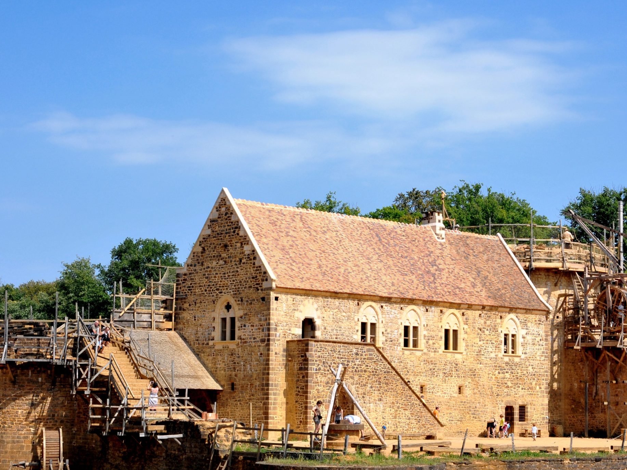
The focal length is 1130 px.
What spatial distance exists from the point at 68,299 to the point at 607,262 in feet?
120

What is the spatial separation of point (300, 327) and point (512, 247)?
16.4 m

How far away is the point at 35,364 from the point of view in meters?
42.3

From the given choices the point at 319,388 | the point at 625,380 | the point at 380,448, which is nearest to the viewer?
the point at 380,448

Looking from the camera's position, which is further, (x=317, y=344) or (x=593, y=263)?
(x=593, y=263)

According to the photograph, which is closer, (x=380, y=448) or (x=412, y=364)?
(x=380, y=448)

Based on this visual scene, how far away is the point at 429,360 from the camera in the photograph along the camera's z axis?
155 feet

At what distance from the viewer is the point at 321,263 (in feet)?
149

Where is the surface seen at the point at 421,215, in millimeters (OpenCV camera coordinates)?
(7505, -1388, 78480)

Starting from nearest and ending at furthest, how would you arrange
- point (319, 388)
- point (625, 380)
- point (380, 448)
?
1. point (380, 448)
2. point (319, 388)
3. point (625, 380)

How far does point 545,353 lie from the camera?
2055 inches

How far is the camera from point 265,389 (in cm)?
4226

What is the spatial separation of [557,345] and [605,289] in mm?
3485

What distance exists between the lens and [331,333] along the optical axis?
4418 centimetres

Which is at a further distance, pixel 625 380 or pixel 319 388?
pixel 625 380

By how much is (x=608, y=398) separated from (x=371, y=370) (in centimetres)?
1522

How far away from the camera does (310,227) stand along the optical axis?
47.7 metres

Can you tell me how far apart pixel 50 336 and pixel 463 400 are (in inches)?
695

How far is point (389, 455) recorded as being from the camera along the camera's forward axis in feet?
114

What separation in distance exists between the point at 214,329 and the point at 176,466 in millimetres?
8357

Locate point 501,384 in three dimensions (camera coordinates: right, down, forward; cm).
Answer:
(840, 669, 5008)

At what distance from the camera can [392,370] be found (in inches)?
1700

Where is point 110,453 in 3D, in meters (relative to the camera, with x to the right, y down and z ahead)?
(-7.36, 7.94, 41.10)
